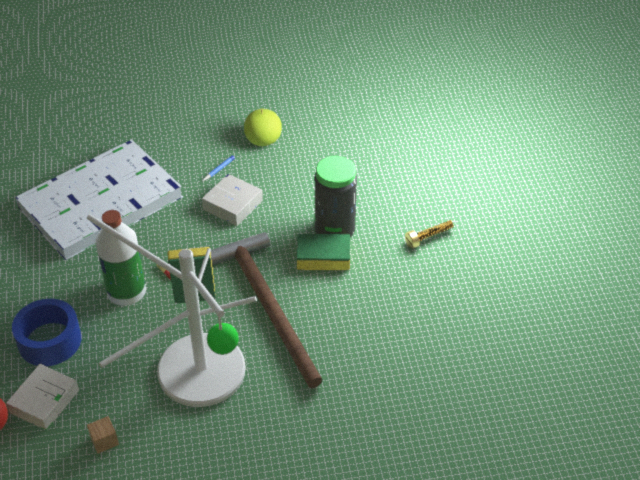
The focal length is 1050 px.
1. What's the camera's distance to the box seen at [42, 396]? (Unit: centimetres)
161 centimeters
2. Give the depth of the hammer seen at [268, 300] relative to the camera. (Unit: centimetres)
174 centimeters
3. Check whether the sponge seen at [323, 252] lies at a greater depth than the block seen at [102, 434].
yes
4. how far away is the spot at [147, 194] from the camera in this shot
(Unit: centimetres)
191 centimeters
